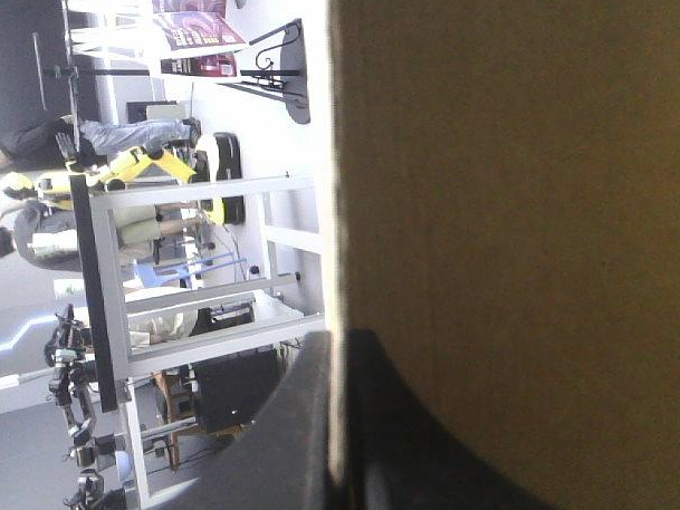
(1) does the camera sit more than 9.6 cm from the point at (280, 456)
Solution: No.
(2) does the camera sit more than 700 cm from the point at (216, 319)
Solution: No.
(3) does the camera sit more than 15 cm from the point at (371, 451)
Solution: No.
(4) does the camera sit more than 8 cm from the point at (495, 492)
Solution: No.
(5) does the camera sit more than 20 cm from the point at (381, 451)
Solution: No.
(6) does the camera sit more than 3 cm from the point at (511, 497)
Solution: Yes.
